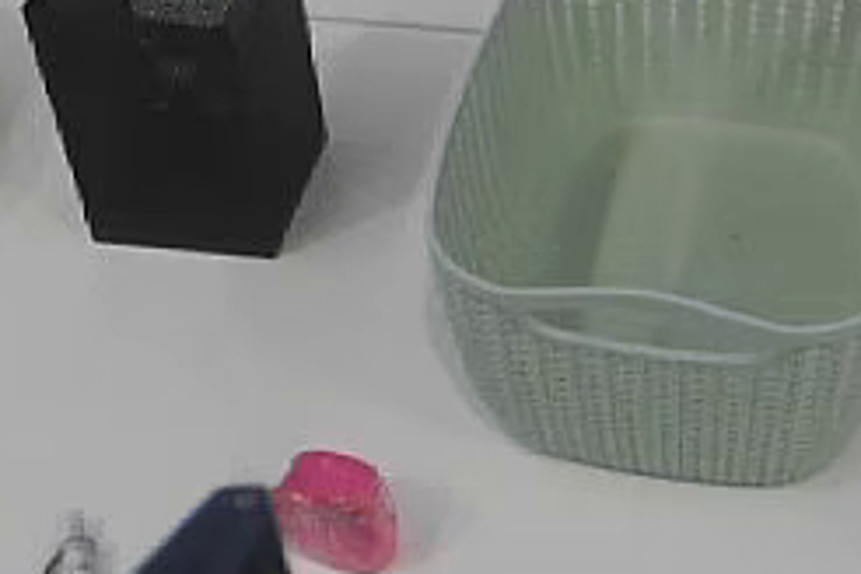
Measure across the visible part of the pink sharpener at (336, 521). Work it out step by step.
Real span ≈ 3.6 cm
Endpoints: (336, 453), (336, 565)
Apparent span = 565 - 453 = 112 px
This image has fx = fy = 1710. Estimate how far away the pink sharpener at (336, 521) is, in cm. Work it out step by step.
Depth = focal length · real span / apparent span = 1710 · 3.6 / 112 = 55.0 cm
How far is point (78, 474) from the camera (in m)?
0.562
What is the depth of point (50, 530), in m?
0.545
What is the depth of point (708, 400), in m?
0.508
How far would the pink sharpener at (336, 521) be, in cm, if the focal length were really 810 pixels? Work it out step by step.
Depth = focal length · real span / apparent span = 810 · 3.6 / 112 = 26.0 cm
